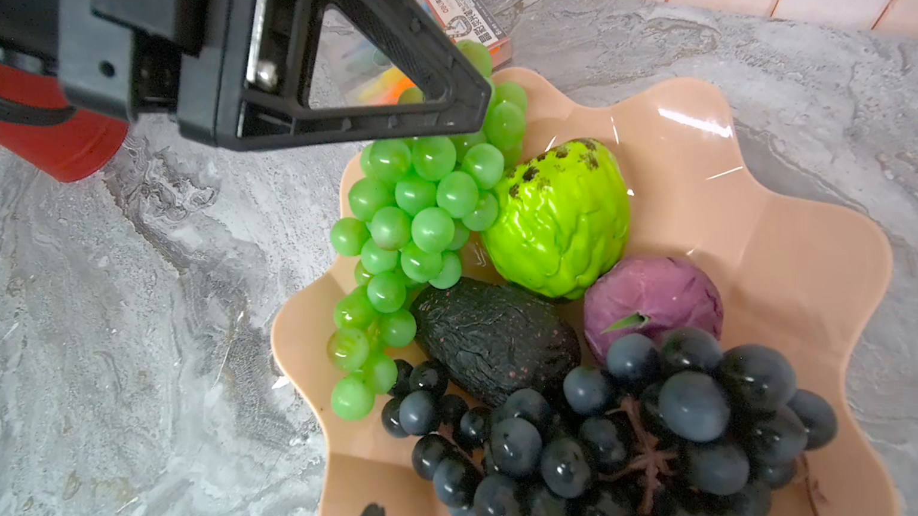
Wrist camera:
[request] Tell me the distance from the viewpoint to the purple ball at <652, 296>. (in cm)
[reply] 16.4 centimetres.
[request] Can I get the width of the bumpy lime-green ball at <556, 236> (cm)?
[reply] 6.6 centimetres.
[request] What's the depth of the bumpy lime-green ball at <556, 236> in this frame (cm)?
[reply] 17.4 centimetres.
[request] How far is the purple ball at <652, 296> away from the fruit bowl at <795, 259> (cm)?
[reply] 5.7 centimetres.
